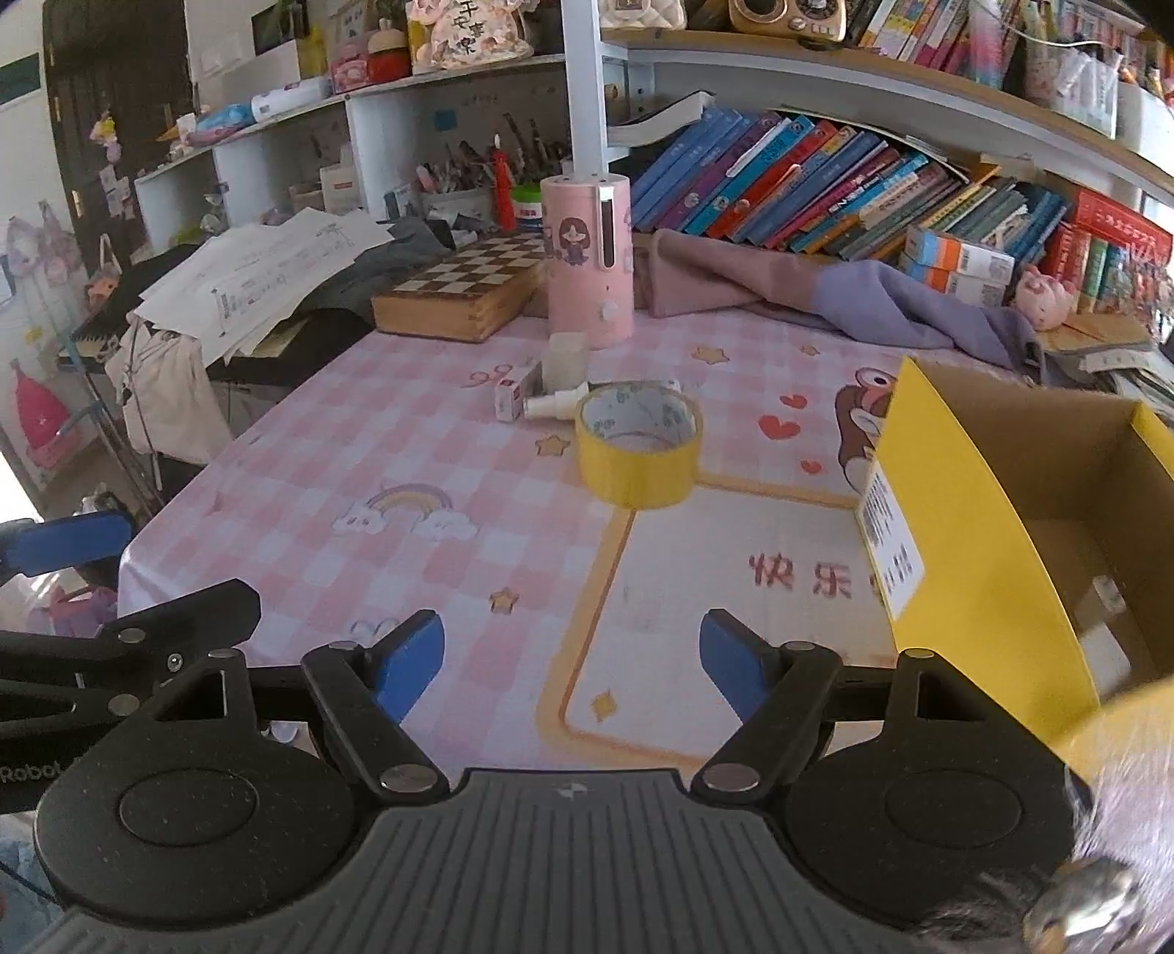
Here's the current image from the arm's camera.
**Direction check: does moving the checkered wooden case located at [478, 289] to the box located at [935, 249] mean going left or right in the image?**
right

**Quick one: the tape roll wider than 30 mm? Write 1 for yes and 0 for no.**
1

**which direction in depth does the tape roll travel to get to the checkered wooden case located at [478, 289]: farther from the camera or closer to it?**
farther

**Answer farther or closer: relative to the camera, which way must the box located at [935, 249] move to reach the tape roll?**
closer

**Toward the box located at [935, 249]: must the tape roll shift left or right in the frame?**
right

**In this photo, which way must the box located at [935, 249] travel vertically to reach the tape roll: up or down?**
down

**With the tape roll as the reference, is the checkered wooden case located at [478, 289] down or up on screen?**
up

